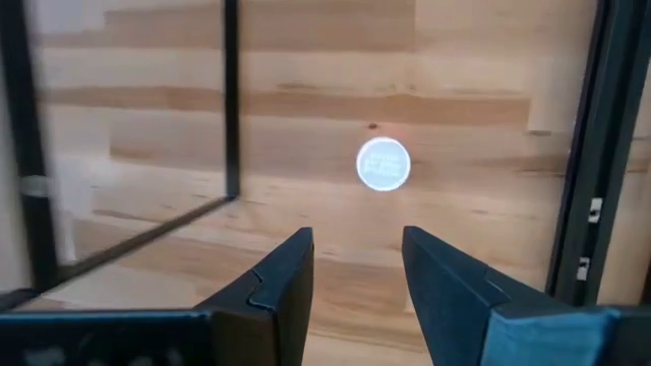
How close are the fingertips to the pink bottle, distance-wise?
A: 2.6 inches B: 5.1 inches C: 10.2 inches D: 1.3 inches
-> A
